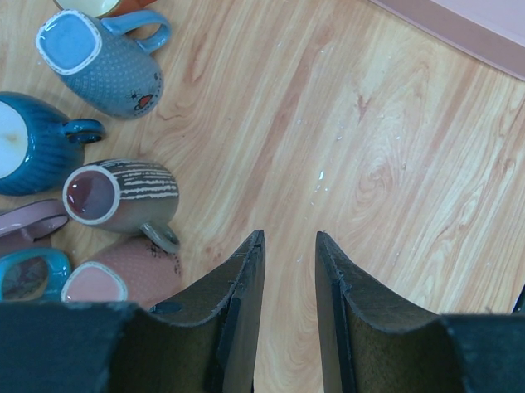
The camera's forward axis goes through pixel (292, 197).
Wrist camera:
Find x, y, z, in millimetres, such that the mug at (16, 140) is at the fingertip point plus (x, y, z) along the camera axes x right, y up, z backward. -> (-211, 61, -123)
